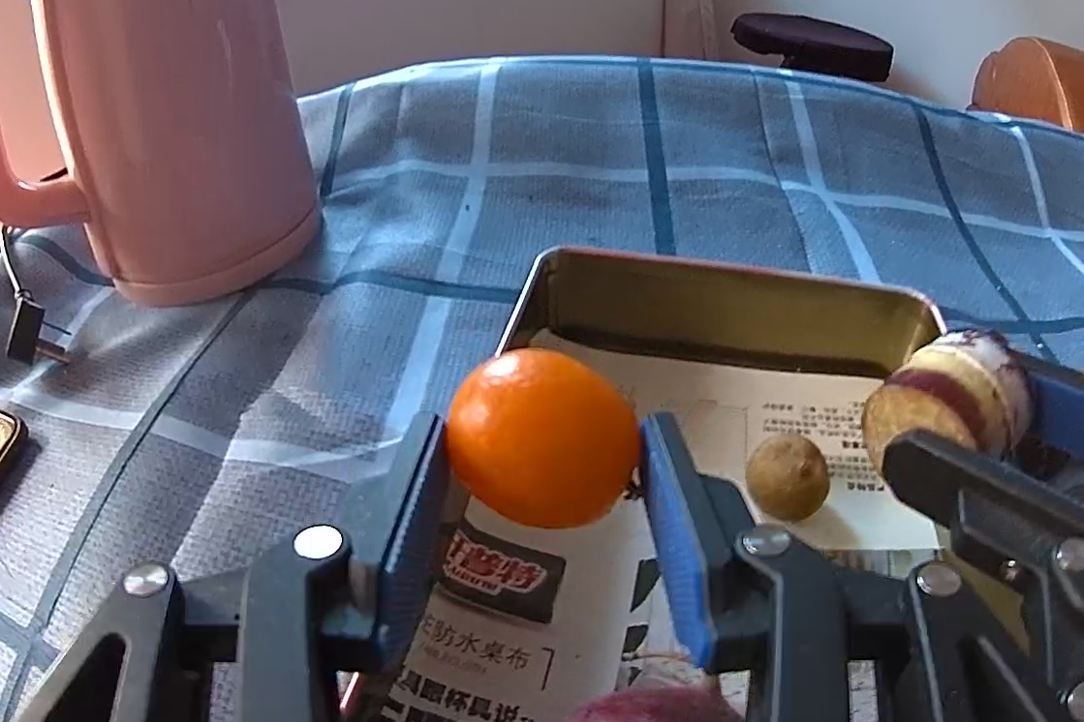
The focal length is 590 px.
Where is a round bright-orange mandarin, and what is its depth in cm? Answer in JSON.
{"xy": [541, 437], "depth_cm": 10.5}
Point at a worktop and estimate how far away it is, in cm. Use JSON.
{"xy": [754, 160], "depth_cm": 33.9}
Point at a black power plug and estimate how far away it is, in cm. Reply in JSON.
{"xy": [34, 339], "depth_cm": 20.6}
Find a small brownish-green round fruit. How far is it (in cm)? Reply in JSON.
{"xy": [788, 476], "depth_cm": 15.5}
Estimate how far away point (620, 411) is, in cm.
11.3
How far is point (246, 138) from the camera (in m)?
0.263
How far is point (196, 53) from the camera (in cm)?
22.8
